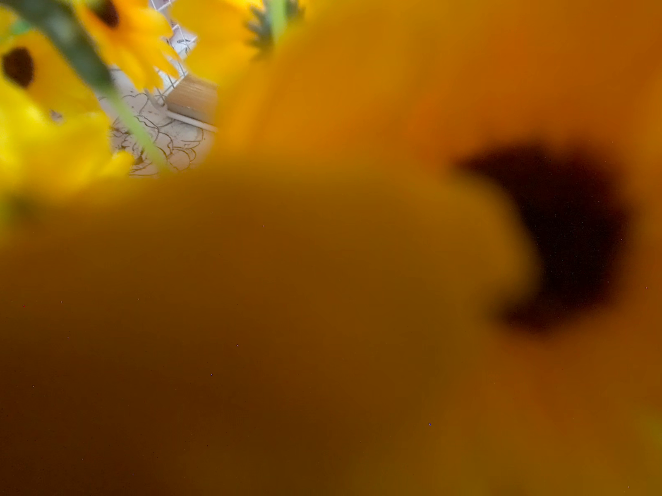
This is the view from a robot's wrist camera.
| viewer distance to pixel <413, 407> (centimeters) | 5 |
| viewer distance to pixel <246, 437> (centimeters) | 4 |
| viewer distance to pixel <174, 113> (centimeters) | 21 |
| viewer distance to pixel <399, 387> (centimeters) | 5 |
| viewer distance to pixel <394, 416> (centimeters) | 5 |
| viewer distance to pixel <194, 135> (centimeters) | 20 |
